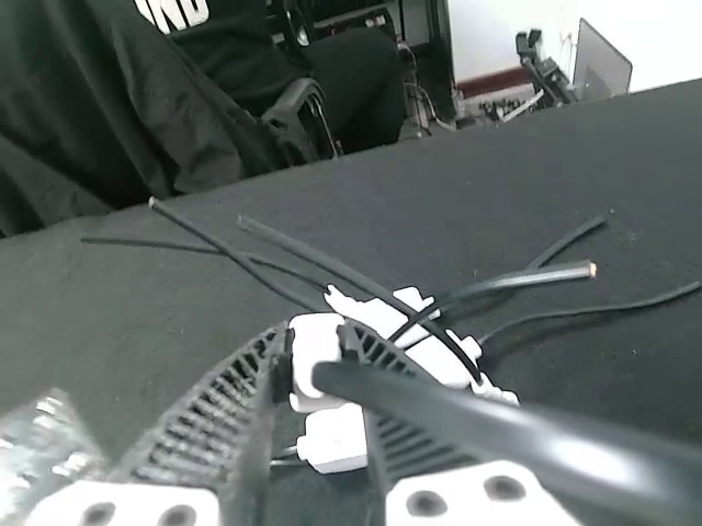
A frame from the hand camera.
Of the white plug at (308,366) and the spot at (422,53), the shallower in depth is the white plug at (308,366).
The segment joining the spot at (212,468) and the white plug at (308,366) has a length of 3.9 cm.
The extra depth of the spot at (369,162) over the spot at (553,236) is 9.8 cm.
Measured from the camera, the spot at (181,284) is 38.6 cm away.
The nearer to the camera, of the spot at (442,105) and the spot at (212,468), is the spot at (212,468).
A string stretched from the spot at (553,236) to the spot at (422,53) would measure 131.9 cm.
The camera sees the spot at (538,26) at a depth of 131.3 cm.
